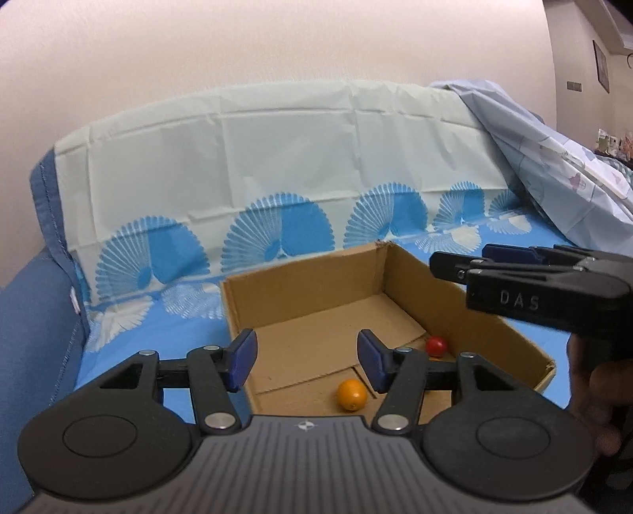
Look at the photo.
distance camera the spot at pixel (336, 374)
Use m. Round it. About 0.37 m.
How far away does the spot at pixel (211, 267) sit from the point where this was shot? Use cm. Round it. I'd say 62 cm.
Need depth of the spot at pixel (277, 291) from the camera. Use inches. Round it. Roughly 18 in from the viewpoint.
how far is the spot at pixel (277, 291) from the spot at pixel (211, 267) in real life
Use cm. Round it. roughly 24 cm
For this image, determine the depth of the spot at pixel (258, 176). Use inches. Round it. It's 24 in away.
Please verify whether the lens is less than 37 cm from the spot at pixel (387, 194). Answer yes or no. no
